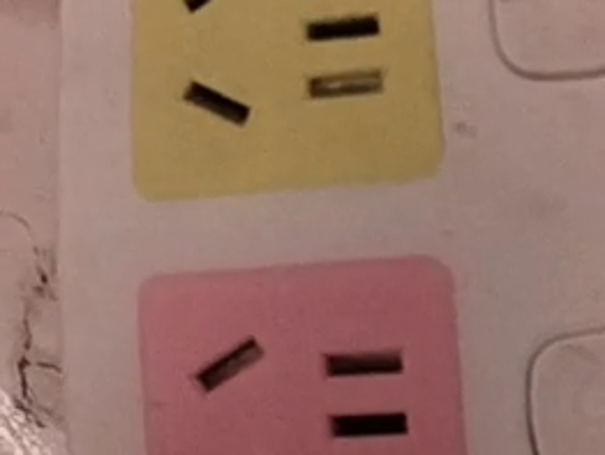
Question: For this image, determine the depth of the strip at (398, 183). Round it.
Answer: 3 inches.

Question: How far from the camera would you say pixel (75, 287) is? Round it.
Answer: 3 inches.

Question: How far does the camera sit from pixel (589, 227)? Round it.
Answer: 3 inches.

Question: How far into the scene is pixel (75, 423), counting from the camera? Round it.
Answer: 3 inches.

Question: How far is pixel (589, 227) from pixel (95, 315)? Round it.
Answer: 2 inches.

